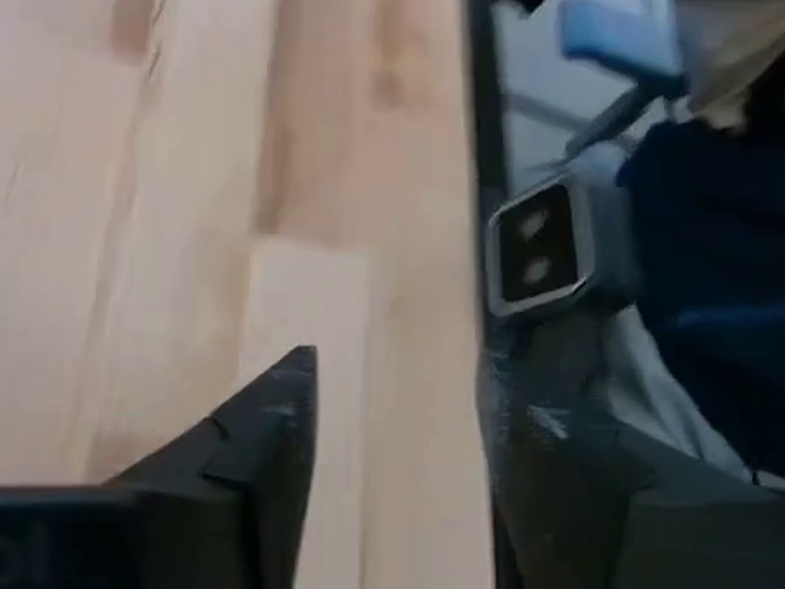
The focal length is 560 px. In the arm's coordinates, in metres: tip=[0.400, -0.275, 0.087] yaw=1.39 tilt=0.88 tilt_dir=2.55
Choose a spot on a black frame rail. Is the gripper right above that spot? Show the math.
Black frame rail: pixel (480, 174)
Where the gripper would land: (264, 445)
Gap right in the picture ≈ 0.098 m
Gap up in the picture ≈ 0.135 m
Picture right, in the arm's axes = (cos(yaw), sin(yaw)) = (cos(1.39), sin(1.39)) = (0.180, 0.984)
Picture up, in the arm's axes = (-sin(yaw), cos(yaw)) = (-0.984, 0.180)
Move = gap right · picture right + gap up · picture up = 0.098 · (0.180, 0.984) + 0.135 · (-0.984, 0.180) = (-0.115, 0.121) m
New position = tip + move = (0.400, -0.275) + (-0.115, 0.121) = (0.285, -0.154) m
Length of the move = √((-0.115)² + 0.121²) = 0.167 m
Lined up (within 0.02 m)? 0.167 ≥ 0.02, so no
